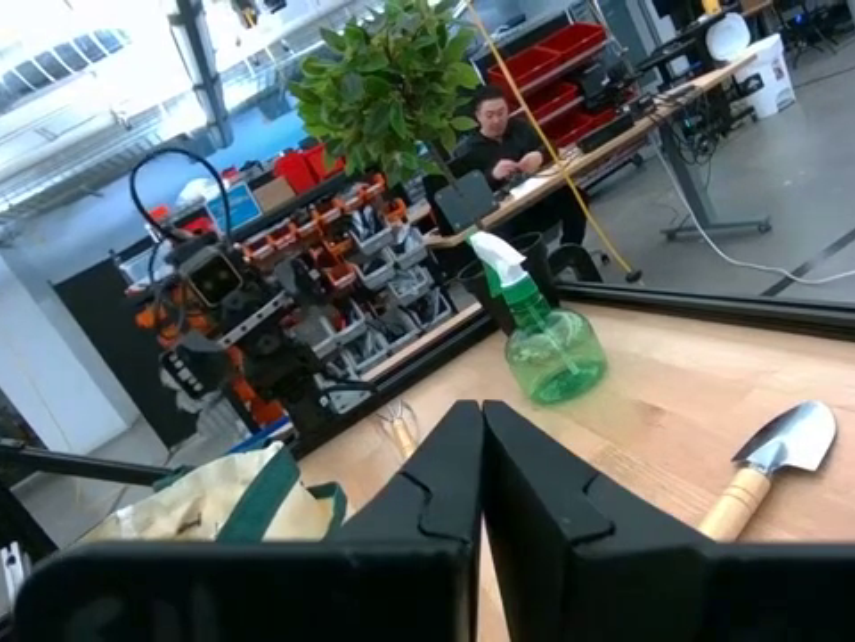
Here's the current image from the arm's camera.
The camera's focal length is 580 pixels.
Depth reading at the trowel located at (791, 444)? 32.8 centimeters
Which way is the trowel located at (791, 444), left or right of the gripper jaws? Right
What left-right shift would put the TCP in line with the pale wooden tool handle located at (743, 496)? Right: 16.2 centimeters
